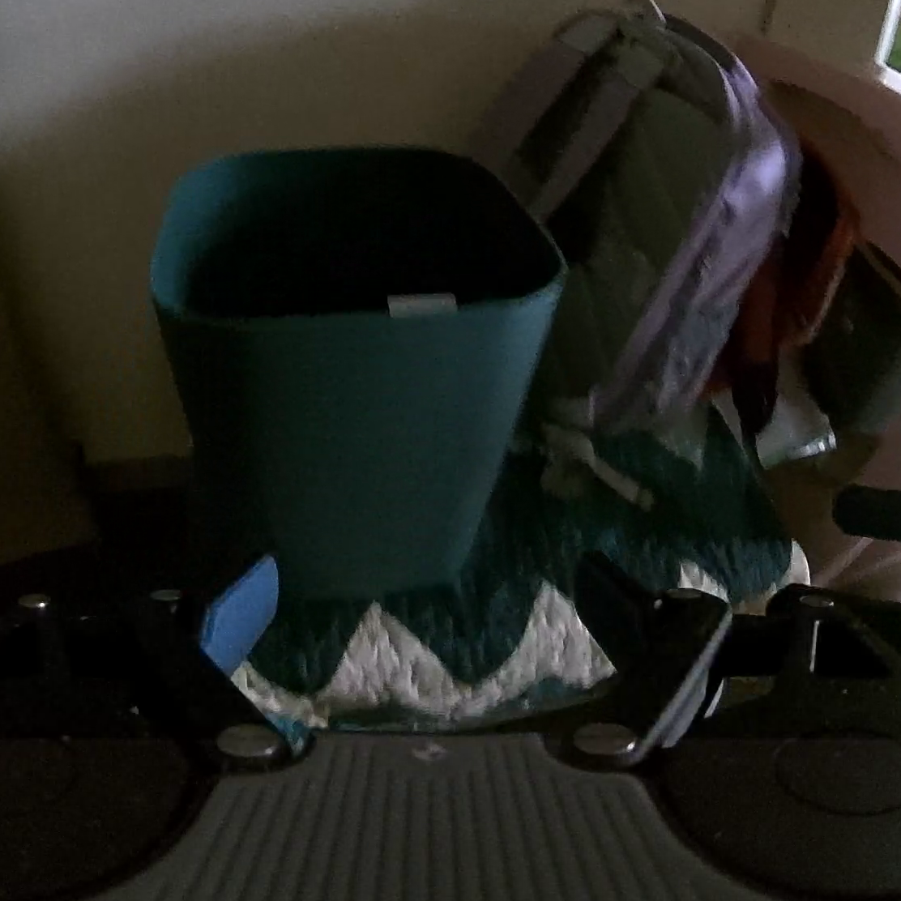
Question: Determine the physical width of the teal trash bin. Give it in millimetres. Number only.
Answer: 193

Question: depth of the teal trash bin
Give it in millimetres. Number only.
Answer: 263

Question: The teal trash bin — how long is it (millimetres)? Number only.
Answer: 345

